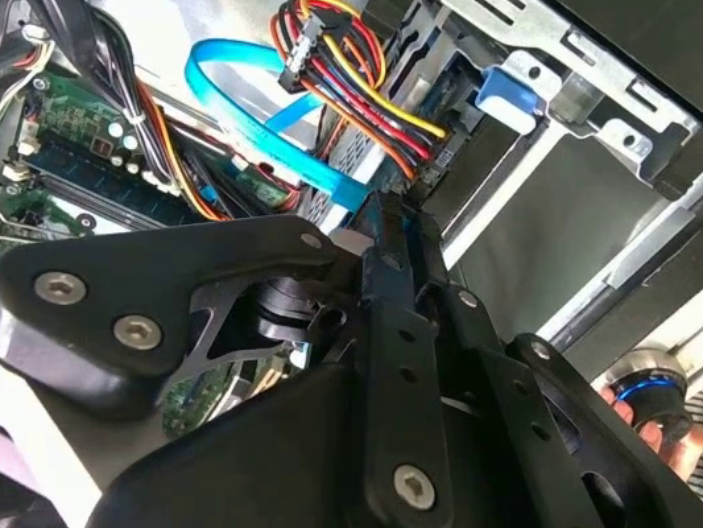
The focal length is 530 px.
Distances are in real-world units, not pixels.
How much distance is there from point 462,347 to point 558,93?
8.5 centimetres

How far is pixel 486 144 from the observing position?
0.153 m

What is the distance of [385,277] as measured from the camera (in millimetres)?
111

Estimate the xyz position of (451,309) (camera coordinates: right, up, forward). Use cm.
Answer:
(2.3, -1.0, 11.9)

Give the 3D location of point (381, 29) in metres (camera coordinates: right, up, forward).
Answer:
(0.007, 0.054, 0.120)

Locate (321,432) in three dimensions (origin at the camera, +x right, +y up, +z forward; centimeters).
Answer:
(-0.4, -2.4, 7.3)

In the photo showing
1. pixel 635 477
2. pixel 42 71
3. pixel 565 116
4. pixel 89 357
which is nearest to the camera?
pixel 89 357

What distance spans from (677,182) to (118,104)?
216 mm

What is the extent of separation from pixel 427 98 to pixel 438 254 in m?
0.049

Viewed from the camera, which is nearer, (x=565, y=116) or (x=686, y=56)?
(x=686, y=56)

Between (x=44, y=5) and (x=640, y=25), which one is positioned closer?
(x=640, y=25)

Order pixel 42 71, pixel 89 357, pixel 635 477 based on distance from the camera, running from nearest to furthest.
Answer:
pixel 89 357
pixel 635 477
pixel 42 71

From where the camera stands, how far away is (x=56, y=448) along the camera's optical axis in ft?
0.212

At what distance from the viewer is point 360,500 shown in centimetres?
6.0

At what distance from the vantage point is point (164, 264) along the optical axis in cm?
8.5

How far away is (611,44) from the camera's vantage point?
0.122 metres

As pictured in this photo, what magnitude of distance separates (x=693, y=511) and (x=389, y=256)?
0.073 meters

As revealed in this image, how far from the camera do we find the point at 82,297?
72mm

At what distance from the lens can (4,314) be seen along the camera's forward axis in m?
0.065

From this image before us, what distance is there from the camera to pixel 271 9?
27.3 centimetres

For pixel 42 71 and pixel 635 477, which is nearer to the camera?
pixel 635 477

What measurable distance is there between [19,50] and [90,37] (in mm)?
90
